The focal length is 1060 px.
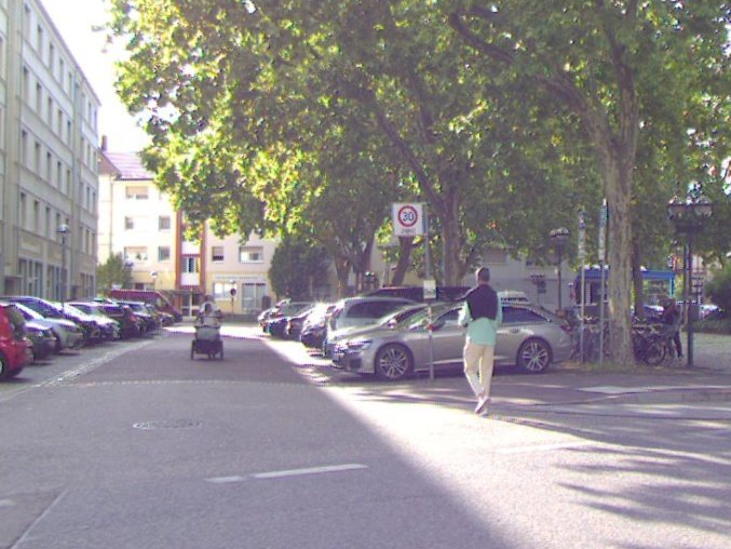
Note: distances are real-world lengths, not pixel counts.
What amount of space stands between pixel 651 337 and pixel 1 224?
35.1 metres

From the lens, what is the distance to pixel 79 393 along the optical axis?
15154mm

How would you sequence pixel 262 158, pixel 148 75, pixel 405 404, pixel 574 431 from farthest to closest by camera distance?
1. pixel 262 158
2. pixel 148 75
3. pixel 405 404
4. pixel 574 431

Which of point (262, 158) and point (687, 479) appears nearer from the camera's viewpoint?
point (687, 479)

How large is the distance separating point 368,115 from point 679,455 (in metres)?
31.1

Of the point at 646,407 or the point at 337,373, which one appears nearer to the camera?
the point at 646,407

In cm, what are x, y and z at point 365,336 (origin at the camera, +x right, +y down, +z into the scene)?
(2, 112, 1990)

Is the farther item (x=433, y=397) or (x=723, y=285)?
(x=723, y=285)

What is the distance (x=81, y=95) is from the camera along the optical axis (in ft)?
250

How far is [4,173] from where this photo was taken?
165 feet

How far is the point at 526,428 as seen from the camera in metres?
11.1

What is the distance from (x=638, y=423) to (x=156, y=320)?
3530cm

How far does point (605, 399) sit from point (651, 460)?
18.4 feet

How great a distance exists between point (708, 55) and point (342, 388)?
19.1 meters

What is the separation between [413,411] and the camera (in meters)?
12.5

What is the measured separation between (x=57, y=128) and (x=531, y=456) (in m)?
60.7

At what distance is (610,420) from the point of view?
12115 mm

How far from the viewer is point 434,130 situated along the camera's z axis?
128ft

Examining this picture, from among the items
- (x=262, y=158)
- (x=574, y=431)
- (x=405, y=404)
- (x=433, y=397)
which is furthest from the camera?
(x=262, y=158)

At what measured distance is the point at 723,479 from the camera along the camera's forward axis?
810 cm

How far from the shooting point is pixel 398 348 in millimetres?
20131

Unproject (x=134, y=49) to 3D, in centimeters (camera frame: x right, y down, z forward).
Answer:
(-742, -699, 3443)

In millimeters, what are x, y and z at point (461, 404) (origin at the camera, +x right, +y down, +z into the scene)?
(1251, 1616, 13751)
